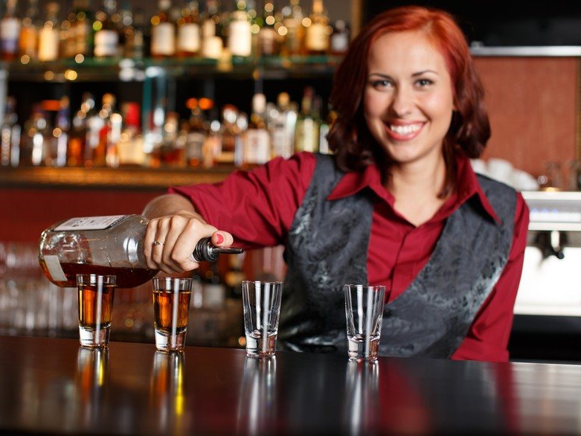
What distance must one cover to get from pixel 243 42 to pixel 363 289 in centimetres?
213

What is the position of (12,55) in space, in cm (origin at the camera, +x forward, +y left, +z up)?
(324, 112, 65)

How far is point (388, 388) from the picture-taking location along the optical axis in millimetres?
837

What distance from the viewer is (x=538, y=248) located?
8.44ft

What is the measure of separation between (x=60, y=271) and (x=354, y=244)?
617 mm

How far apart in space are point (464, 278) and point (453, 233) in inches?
3.9

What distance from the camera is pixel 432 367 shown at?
3.31 feet

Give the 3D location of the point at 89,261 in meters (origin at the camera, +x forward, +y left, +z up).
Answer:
(1.24, 0.31, -0.07)

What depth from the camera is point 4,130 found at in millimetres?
3344

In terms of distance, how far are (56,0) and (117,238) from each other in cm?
260

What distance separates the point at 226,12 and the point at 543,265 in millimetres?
1533

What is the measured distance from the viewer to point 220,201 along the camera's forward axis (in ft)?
5.23

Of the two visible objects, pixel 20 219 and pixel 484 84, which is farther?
pixel 20 219

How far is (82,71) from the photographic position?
3.24m

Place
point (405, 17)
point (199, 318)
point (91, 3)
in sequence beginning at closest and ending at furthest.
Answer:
point (405, 17) → point (199, 318) → point (91, 3)

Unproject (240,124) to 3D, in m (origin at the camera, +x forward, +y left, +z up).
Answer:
(3.17, 0.20, 0.37)

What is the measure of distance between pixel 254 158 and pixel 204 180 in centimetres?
20

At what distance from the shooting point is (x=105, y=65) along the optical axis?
10.4 feet

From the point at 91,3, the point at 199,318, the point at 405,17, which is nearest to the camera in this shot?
the point at 405,17

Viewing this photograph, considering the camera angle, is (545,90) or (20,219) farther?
(20,219)

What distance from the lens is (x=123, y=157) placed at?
312 cm

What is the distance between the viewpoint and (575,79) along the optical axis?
2860 mm

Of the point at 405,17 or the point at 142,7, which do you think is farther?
the point at 142,7
